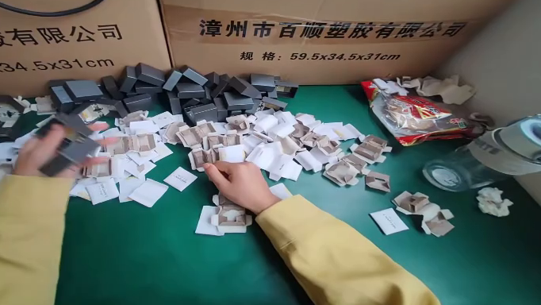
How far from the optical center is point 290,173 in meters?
0.45

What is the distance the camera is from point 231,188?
0.36 meters

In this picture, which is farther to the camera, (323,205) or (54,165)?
(323,205)

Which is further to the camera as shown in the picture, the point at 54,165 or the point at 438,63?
the point at 438,63

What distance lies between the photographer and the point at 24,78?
0.38m

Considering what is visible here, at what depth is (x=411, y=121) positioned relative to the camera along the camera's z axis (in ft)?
1.81

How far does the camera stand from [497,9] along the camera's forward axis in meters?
0.47

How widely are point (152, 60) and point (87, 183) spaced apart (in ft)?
1.02

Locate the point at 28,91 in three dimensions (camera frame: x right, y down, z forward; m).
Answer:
(-0.482, -0.159, 0.417)

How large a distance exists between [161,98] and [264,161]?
0.28 metres

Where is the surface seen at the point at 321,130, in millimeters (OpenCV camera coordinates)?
(95, -58, 509)

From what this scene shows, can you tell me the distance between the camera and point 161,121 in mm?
454

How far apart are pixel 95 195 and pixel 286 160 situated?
31.3 cm

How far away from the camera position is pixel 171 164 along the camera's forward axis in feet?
1.39

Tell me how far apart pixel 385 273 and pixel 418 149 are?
312 mm

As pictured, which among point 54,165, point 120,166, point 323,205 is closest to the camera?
point 54,165

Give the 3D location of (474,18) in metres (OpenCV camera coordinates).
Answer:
(0.354, -0.315, 0.474)

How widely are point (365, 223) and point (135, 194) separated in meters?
0.35

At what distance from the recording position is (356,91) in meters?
0.64

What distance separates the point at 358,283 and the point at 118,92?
1.696 feet

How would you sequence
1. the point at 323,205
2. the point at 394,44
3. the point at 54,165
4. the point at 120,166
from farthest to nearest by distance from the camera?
the point at 394,44, the point at 323,205, the point at 120,166, the point at 54,165

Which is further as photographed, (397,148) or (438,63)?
(438,63)

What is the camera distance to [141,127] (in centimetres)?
41.9
